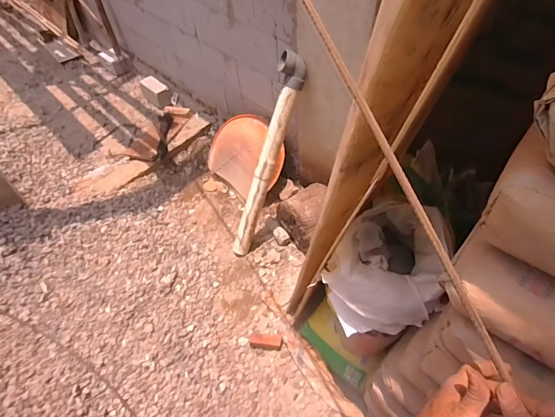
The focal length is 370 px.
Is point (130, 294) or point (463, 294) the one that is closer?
point (463, 294)

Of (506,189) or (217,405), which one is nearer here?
(506,189)

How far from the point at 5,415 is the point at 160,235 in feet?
2.949

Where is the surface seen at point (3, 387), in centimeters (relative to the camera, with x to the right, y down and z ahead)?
(-86.1, 56.0, 116.9)

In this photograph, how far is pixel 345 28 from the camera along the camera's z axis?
1144mm

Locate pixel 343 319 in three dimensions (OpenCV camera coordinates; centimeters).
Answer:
(17.4, 29.4, 97.9)

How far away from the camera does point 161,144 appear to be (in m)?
2.257

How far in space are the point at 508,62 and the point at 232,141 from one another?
1.232 meters

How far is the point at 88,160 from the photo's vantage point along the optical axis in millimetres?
2338

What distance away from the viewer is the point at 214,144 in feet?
6.610

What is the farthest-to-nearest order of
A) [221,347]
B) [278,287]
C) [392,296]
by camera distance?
[278,287] > [221,347] > [392,296]

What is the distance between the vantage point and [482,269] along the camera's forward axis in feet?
1.719

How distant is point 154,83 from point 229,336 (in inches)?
71.00

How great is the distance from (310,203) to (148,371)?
97.3cm

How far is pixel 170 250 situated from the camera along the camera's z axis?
1.756 metres

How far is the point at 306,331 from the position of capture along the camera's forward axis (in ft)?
4.795

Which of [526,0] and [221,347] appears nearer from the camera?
[526,0]

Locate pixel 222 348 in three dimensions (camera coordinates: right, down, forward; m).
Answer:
(-0.222, 0.570, 1.504)

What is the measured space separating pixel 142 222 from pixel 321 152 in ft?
3.188

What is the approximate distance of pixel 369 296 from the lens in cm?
85.6

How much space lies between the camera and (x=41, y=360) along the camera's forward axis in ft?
4.199

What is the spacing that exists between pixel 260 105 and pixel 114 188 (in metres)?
0.950

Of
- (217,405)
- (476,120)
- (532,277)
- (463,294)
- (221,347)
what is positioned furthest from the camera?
(221,347)
